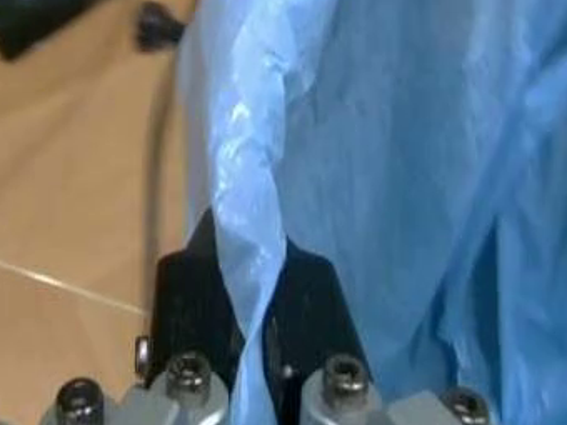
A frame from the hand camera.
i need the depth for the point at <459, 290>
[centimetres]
20.9 centimetres.
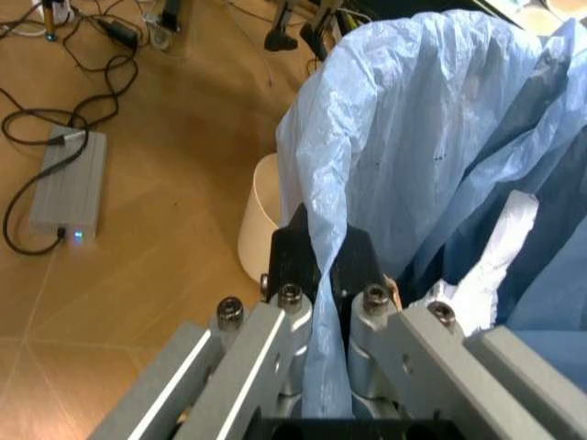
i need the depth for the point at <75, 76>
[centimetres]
98.1 centimetres.
